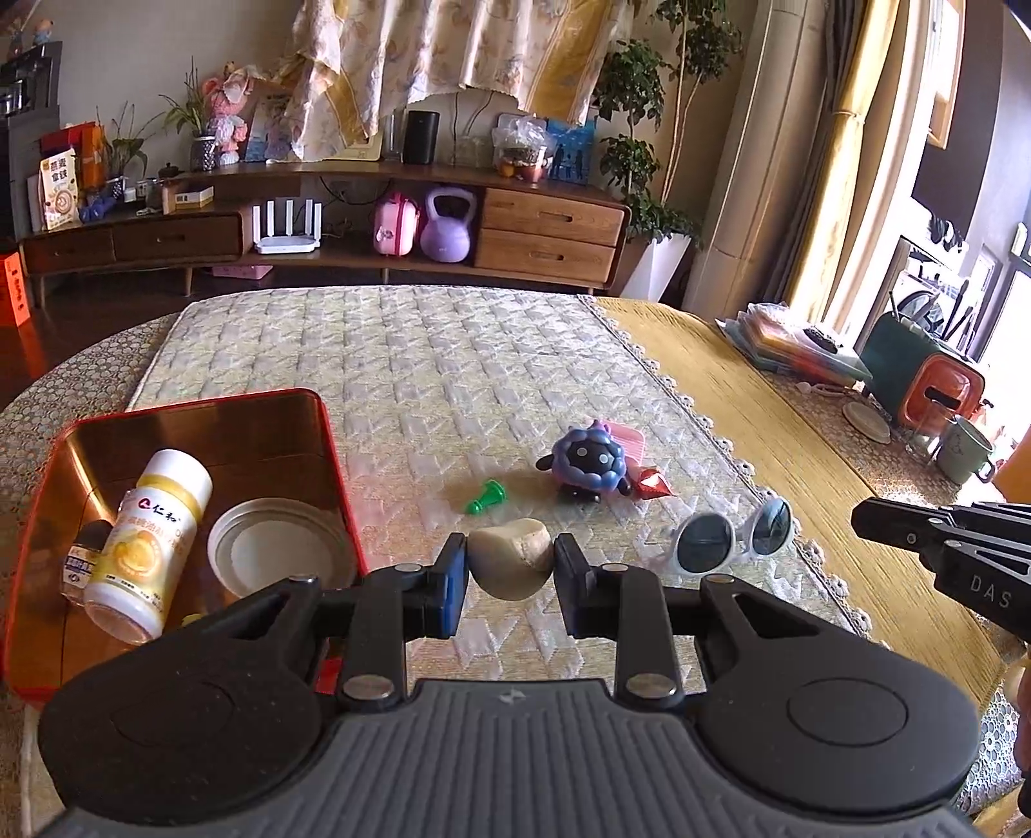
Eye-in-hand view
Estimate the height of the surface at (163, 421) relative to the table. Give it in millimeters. ~54 mm.
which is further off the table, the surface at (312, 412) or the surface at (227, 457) The surface at (312, 412).
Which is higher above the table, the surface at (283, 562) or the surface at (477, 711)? The surface at (477, 711).
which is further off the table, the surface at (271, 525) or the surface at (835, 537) The surface at (271, 525).
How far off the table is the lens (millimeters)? ~229 mm.
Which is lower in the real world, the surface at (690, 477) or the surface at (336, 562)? The surface at (690, 477).
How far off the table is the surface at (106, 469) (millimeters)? ~25 mm.
